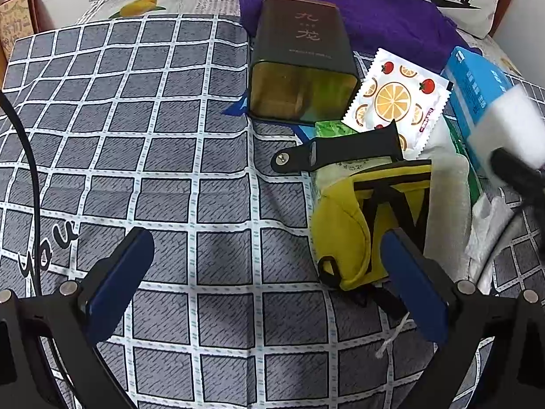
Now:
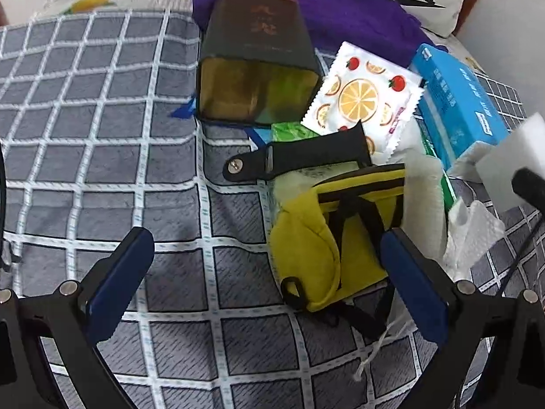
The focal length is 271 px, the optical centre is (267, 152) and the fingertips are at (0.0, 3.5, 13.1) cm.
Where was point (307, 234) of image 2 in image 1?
[343, 218]
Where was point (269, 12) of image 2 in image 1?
[311, 19]
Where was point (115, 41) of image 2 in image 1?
[168, 44]
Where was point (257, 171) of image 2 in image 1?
[301, 164]
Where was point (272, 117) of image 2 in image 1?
[316, 115]
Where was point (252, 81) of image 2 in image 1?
[297, 83]
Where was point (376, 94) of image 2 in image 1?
[408, 96]
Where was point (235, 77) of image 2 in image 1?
[282, 79]
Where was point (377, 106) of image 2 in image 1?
[409, 107]
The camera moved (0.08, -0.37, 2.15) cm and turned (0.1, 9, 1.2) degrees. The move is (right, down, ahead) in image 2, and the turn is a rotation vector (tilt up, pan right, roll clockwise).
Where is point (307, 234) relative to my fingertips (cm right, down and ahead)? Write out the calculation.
Same point in image 1: (343, 218)
Lens distortion: small
With the camera's turn undone = (343, 218) rotated by (-0.1, -9, -1.2) degrees = (300, 215)
Shift in y = 215 - 234 = -19 px
Pixels from centre = 215 - 152 = 63 px
Depth = (focal length * move down - pixels from centre * move ahead) / shift = (271 * (-0.37) - 63 * 2.15) / (-19) = (-100.27 - 135.45) / (-19) = -235.72 / (-19) = 12.4 cm
Right of the camera: about 1.9 cm
Down from the camera: about 3.9 cm
From the fingertips = (right, down, depth) - fingertips = (1.9, 3.9, 12.4) - (0.0, 3.5, 13.1) = (1.9, 0.4, -0.7) cm
Between the fingers? yes
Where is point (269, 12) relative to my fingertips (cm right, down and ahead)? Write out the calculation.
Same point in image 1: (311, 19)
Lens distortion: too large to triangulate
Estimated depth: about 19.5 cm
Right of the camera: about 0.1 cm
Down from the camera: about -11.1 cm
From the fingertips = (right, down, depth) - fingertips = (0.1, -11.1, 19.5) - (0.0, 3.5, 13.1) = (0.1, -14.6, 6.4) cm
Between the fingers? no
